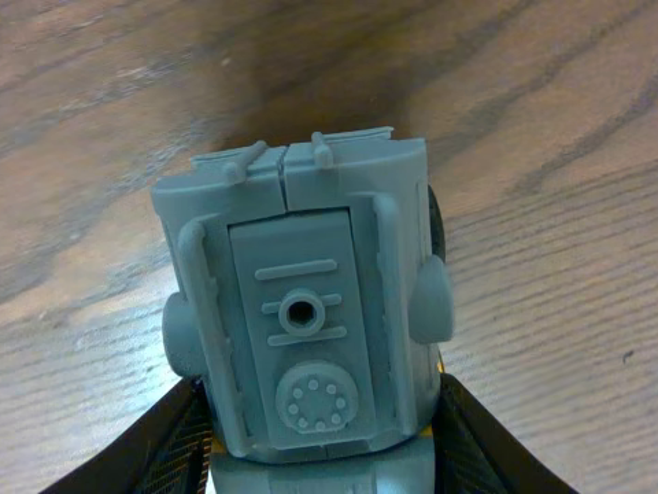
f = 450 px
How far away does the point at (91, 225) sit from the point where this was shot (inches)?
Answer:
It's about 5.2 in away.
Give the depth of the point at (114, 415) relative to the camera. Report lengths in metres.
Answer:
Depth: 0.154 m.
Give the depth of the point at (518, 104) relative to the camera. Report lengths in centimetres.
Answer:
About 12.8 cm from the camera.
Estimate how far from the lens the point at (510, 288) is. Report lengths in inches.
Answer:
That's 5.7 in.
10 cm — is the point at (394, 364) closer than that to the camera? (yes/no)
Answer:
Yes.
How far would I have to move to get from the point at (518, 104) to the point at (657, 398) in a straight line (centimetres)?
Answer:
It comes to 11.8 cm.
